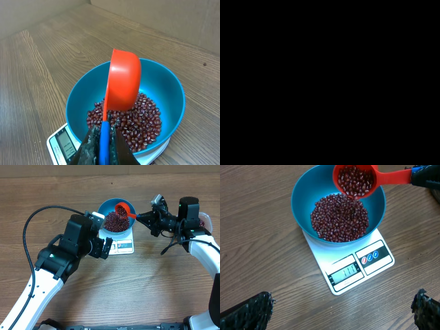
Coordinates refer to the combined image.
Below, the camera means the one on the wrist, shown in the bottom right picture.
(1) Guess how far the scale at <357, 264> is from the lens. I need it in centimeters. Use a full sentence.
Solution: The z-distance from the camera to the scale at <357, 264> is 31.4 centimeters.
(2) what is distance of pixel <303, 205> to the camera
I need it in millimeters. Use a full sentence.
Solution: The z-distance from the camera to pixel <303, 205> is 307 millimeters.
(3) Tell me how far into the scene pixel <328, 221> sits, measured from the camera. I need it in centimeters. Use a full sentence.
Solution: Pixel <328, 221> has a depth from the camera of 31.4 centimeters.
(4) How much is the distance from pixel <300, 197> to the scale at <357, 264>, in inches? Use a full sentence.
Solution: The Euclidean distance from pixel <300, 197> to the scale at <357, 264> measures 7.0 inches.
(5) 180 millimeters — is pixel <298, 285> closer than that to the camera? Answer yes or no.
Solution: no
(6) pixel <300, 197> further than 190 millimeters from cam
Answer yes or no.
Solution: yes
